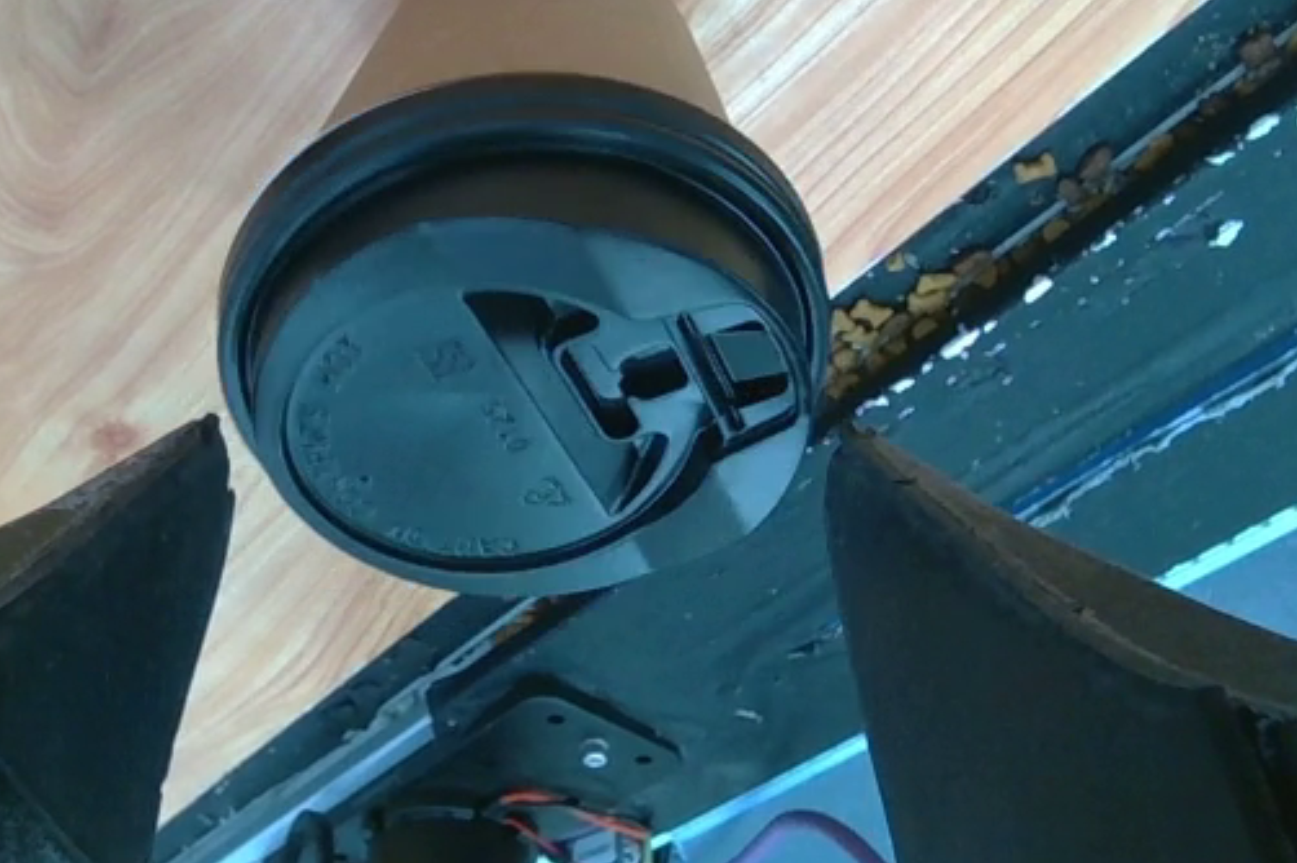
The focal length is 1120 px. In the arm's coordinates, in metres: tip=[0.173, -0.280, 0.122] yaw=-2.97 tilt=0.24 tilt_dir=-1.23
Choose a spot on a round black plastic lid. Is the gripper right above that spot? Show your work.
Round black plastic lid: pixel (528, 301)
Spot straight below the gripper: (526, 439)
Error right in the image ≈ 0.001 m
Error up in the image ≈ 0.021 m
Image right, in the arm's axes = (cos(yaw), sin(yaw)) = (cos(-2.97), sin(-2.97)) = (-0.985, -0.171)
Image up, in the arm's axes = (-sin(yaw), cos(yaw)) = (0.171, -0.985)
Move = error right × image right + error up × image up = 0.001 × (-0.985, -0.171) + 0.021 × (0.171, -0.985) = (0.003, -0.021) m
Goal = tip + move = (0.173, -0.280) + (0.003, -0.021) = (0.176, -0.301) m
Length of the move = √(0.003² + (-0.021)²) = 0.021 m
Lined up (within 0.02 m)? 0.021 ≥ 0.02, so no
